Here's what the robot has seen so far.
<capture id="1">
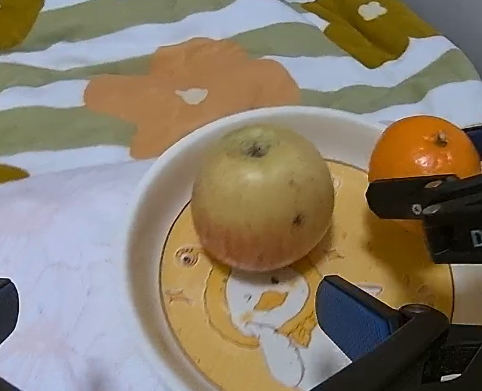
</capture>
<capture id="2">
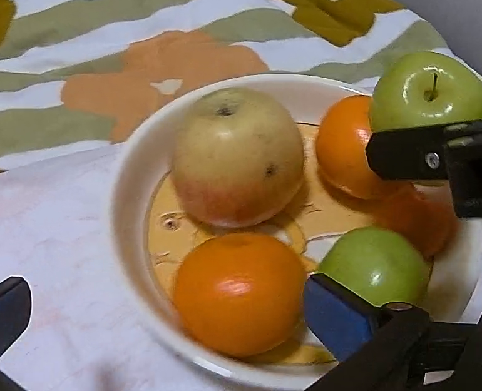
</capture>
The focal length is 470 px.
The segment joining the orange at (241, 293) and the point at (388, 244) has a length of 6.6 cm.
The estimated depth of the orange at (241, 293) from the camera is 18.1 cm.
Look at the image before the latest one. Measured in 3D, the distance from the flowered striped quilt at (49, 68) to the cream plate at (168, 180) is 49.5 cm.
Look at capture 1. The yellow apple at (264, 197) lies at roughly 20.4 cm from the camera.
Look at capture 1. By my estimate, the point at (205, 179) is 21.6 cm from the camera.
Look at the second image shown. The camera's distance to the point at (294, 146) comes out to 22.7 cm.
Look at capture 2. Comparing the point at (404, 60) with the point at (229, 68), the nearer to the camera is the point at (404, 60).
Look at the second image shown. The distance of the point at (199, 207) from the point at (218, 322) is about 6.9 cm.
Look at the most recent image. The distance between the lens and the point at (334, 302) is 12.5 cm.
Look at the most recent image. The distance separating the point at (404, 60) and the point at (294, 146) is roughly 7.3 cm.
